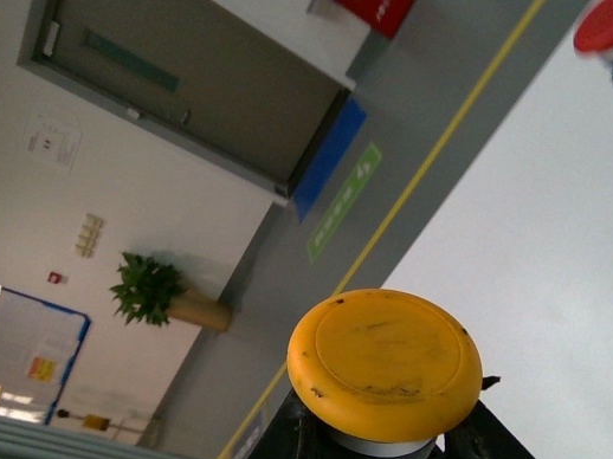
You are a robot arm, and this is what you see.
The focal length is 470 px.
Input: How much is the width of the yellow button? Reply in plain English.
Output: That'd be about 0.035 m.
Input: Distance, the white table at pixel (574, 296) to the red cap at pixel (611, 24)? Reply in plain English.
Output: About 0.153 m, straight-line.
